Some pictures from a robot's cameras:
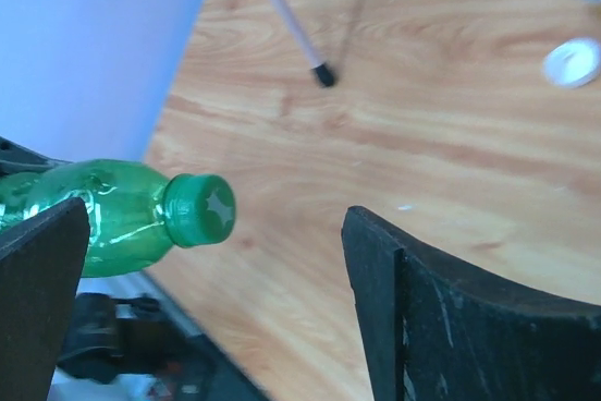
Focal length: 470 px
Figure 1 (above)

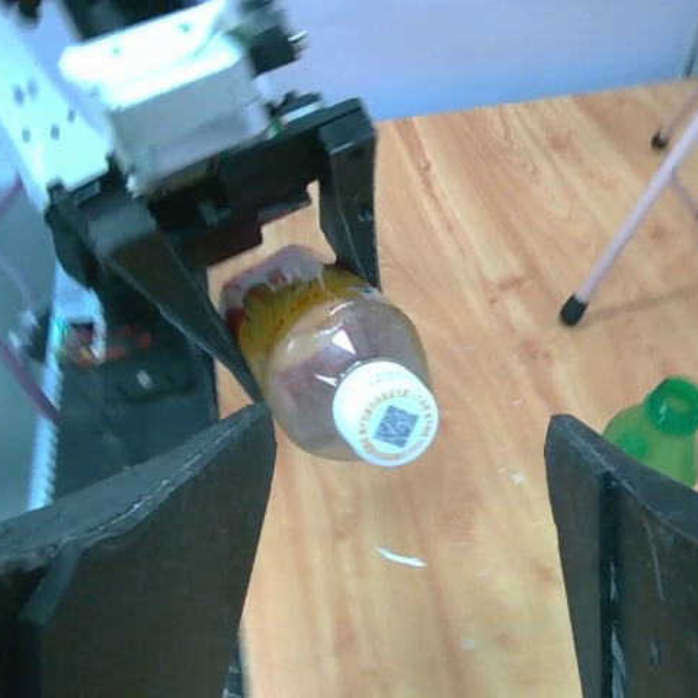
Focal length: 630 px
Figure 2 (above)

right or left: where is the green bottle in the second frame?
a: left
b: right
b
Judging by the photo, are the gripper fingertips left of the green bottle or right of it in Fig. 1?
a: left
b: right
b
